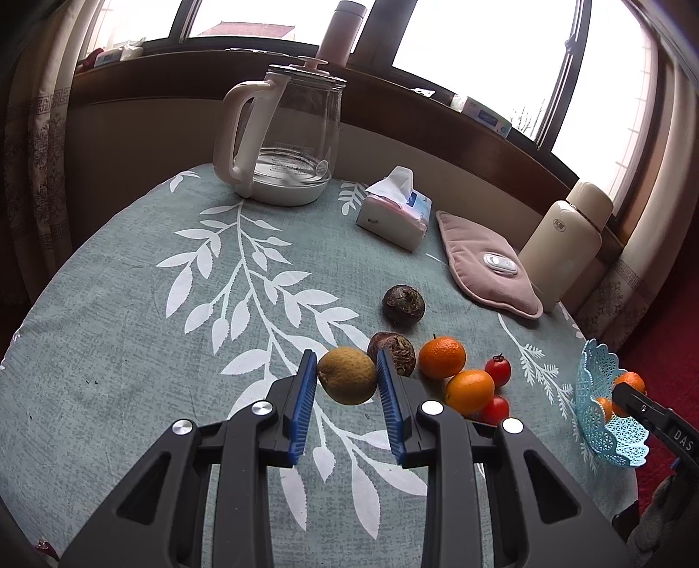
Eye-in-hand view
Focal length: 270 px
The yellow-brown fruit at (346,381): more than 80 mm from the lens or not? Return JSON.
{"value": true}

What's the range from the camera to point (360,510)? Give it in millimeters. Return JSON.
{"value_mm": 119}

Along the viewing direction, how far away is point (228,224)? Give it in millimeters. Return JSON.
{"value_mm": 266}

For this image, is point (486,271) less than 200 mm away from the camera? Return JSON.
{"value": false}

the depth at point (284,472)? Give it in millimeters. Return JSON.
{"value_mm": 124}

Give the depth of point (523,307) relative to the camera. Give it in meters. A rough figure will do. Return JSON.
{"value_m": 0.32}

